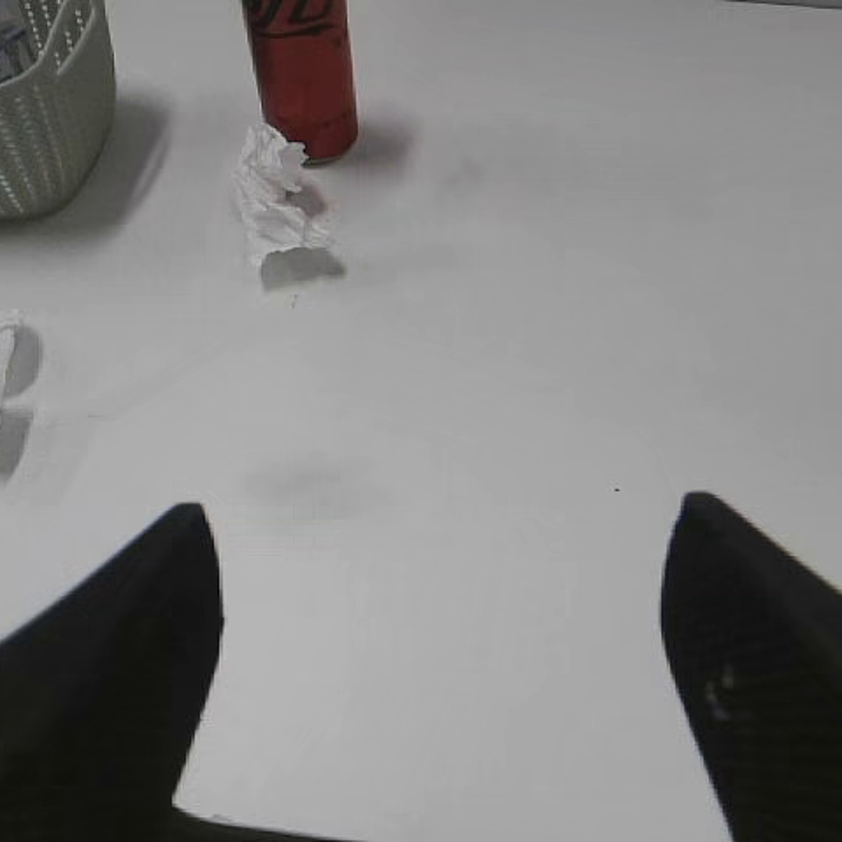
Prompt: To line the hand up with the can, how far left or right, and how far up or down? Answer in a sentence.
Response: Aiming the tool tip at the can without moving forward requires 3 inches to the left and 2 inches up.

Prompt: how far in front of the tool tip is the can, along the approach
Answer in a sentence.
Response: The along-axis distance from the fingertips to the can works out to 15 inches.

